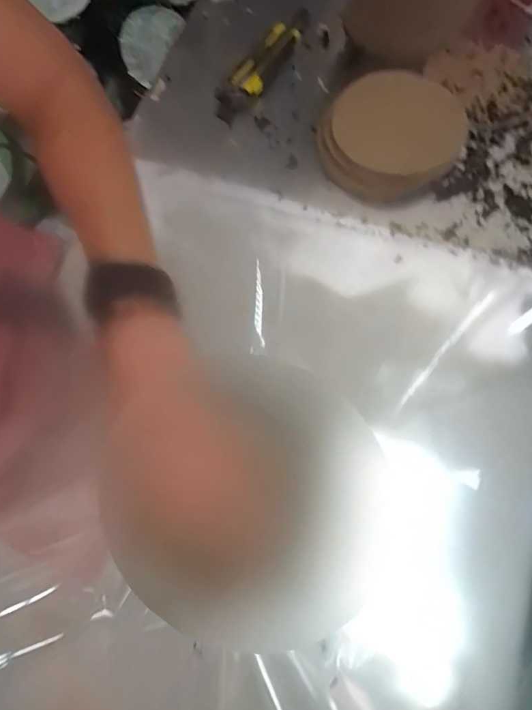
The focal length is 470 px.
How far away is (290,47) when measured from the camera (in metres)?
0.567

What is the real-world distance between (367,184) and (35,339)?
14.07 inches

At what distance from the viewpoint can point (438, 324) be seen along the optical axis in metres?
0.463

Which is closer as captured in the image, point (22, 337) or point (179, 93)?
point (22, 337)

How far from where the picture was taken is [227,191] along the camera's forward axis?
50.1 centimetres

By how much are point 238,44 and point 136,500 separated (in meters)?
0.532

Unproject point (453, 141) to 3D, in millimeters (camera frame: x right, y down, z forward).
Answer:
(206, -233, 511)

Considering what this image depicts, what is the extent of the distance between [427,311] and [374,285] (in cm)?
5.9

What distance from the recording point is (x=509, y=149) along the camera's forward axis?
0.518 metres

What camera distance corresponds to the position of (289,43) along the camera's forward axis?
56.8 cm

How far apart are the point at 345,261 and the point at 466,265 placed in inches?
4.72

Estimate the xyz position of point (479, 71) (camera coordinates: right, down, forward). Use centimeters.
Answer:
(25.2, -33.4, 55.1)

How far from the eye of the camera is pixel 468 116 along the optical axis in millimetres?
527

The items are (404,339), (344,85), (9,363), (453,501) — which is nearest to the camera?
(9,363)

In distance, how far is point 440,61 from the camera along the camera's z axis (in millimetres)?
560

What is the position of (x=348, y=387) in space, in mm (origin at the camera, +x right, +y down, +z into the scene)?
(87, 34, 497)

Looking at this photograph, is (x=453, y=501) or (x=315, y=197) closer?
(x=453, y=501)

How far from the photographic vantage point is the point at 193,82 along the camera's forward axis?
0.544 m

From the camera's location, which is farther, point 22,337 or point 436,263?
point 436,263

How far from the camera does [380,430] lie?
48.4 cm

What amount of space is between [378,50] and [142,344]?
0.514 metres

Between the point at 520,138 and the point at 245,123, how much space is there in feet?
1.012

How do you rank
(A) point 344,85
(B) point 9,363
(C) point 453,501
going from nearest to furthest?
1. (B) point 9,363
2. (C) point 453,501
3. (A) point 344,85
